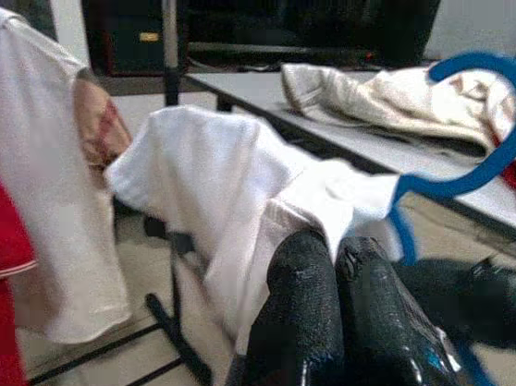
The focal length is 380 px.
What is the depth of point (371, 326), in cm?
6.2
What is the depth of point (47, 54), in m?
0.481
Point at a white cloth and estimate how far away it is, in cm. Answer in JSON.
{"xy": [70, 299], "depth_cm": 66.0}
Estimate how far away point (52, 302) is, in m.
0.652
